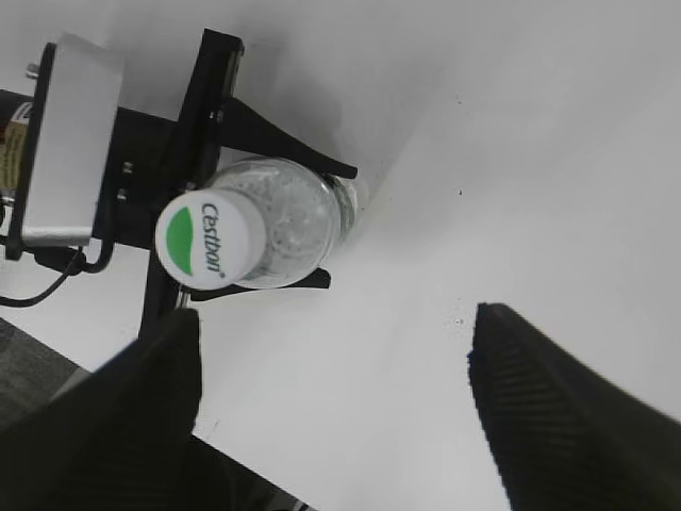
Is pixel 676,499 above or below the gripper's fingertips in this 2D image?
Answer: below
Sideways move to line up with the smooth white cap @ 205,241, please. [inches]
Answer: left: 1.5 inches
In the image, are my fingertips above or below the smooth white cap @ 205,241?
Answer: below
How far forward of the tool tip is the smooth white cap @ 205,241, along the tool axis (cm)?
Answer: approx. 4.5 centimetres
